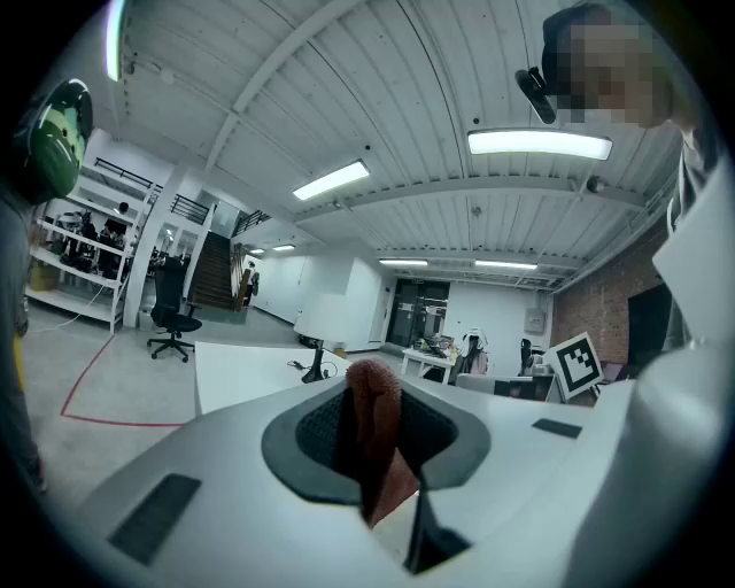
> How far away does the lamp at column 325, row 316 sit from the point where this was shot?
0.60m
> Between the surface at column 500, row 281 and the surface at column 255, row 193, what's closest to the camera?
the surface at column 255, row 193
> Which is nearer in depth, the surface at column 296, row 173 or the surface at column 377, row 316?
the surface at column 296, row 173
